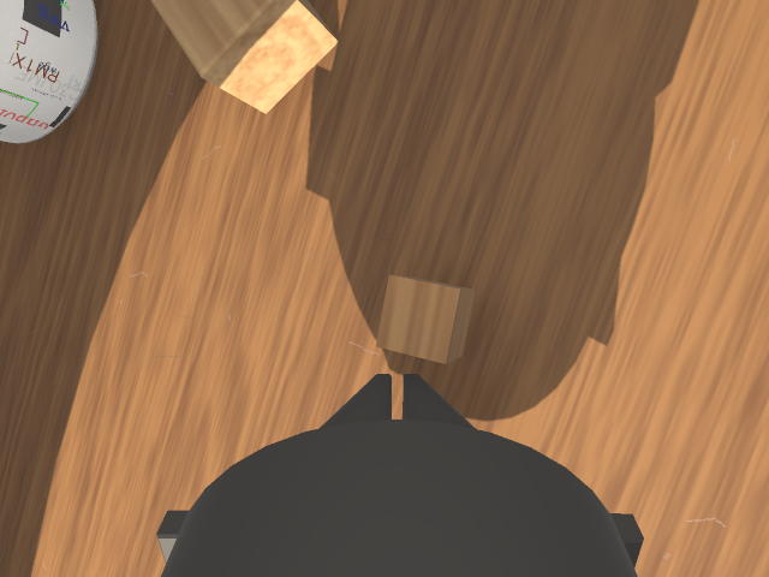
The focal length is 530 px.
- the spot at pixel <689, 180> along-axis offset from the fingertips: 1.5 centimeters
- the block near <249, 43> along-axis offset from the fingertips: 4.2 centimeters
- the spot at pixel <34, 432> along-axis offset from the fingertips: 4.4 centimeters
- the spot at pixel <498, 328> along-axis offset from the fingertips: 1.1 centimeters
